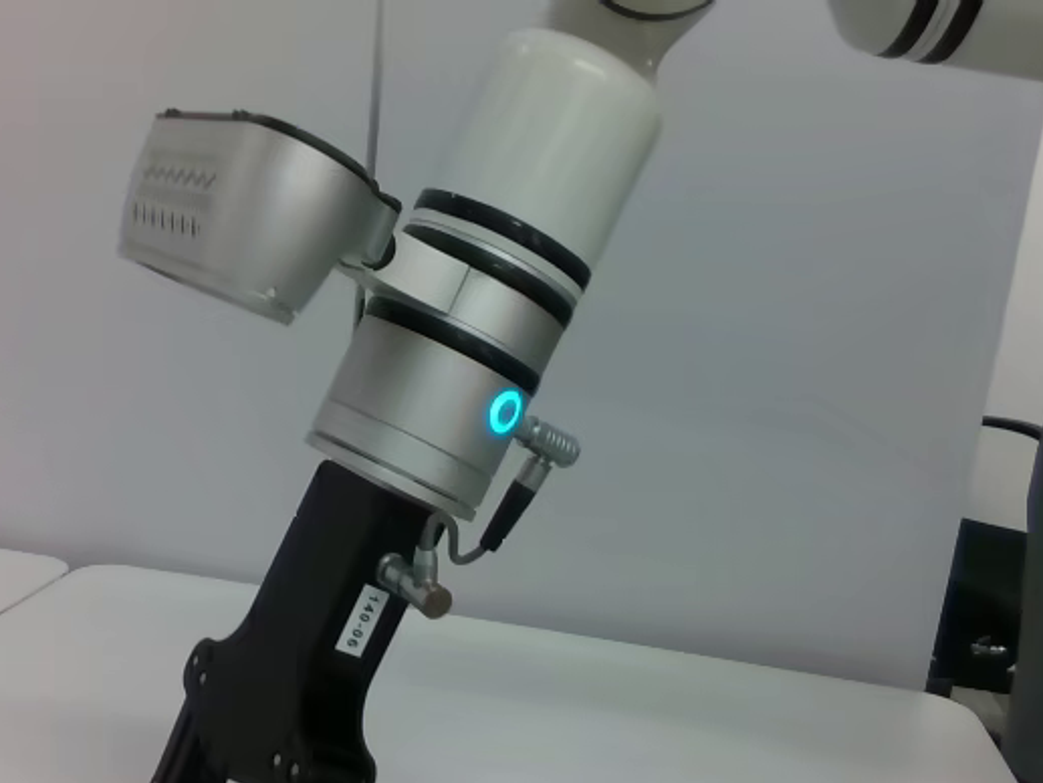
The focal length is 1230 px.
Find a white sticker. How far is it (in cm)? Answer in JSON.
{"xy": [366, 616], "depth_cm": 36.1}
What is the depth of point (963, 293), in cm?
73.1
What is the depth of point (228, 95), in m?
0.767
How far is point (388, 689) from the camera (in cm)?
68.9
